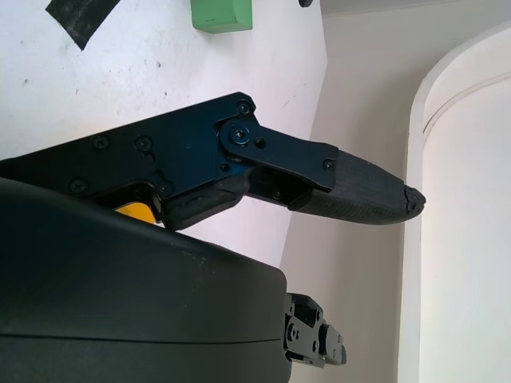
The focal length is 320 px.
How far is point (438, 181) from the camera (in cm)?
66.0
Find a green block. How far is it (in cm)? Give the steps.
Position in the image: (213, 16)
Edge pixels: (192, 16), (251, 16)
Span in pixels = 251 - 192 = 59 px
Real span ~ 5.8 cm
Depth = focal length * real span / span in pixels = 320 * 5.8 / 59 = 31.5 cm
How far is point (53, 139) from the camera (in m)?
0.198
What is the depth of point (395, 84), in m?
0.750
